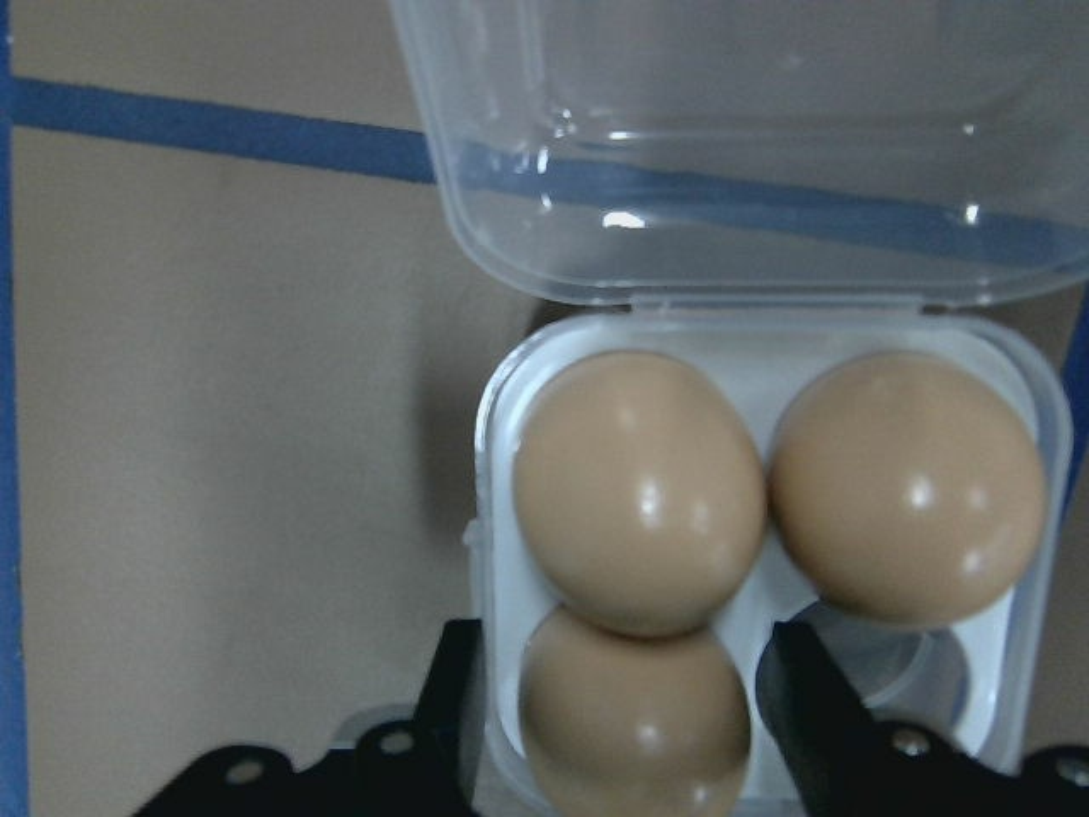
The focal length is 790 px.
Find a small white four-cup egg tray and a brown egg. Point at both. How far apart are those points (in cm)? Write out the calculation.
Small white four-cup egg tray: pixel (761, 358), depth: about 14.5 cm
Brown egg: pixel (909, 492), depth: about 12.1 cm
Difference across the image: about 2.8 cm
Depth difference = 14.5 - 12.1 = 2.4 cm
Distance = sqrt(difference across the image^2 + depth difference^2) = sqrt(2.8^2 + 2.4^2) = 3.7 cm
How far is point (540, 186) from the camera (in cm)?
16.5
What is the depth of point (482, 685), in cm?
14.1
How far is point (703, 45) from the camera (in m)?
0.157
